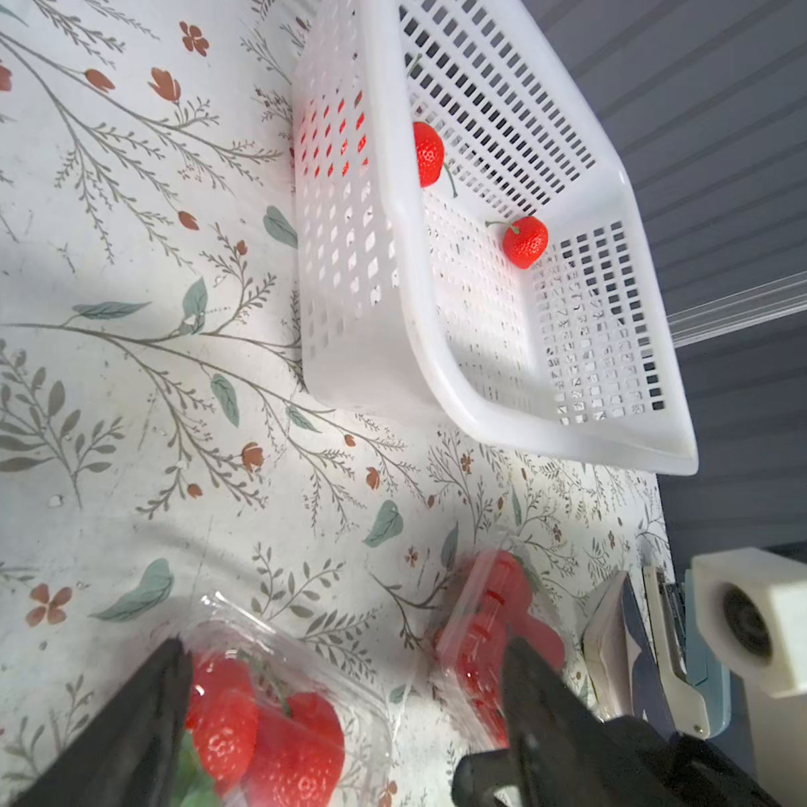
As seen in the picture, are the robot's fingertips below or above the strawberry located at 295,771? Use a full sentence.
In the picture, the robot's fingertips are above the strawberry located at 295,771.
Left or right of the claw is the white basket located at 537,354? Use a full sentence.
In the photo, the white basket is found to the right of the gripper.
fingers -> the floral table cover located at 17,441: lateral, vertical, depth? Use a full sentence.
In the end effector's own frame, reaching the floral table cover takes a move of 10.3 cm left, 1.3 cm up and 6.1 cm forward.
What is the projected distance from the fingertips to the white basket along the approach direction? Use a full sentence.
The forward offset of the white basket from the gripper's fingertips along the gripper's axis is 33.4 cm.
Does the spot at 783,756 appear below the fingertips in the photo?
Yes.
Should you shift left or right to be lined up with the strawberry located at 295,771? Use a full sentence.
In this image, the strawberry located at 295,771 sits on the gripper's left.
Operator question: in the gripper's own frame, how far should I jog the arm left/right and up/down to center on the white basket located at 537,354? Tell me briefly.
Go 18.4 cm right and 6.5 cm down.
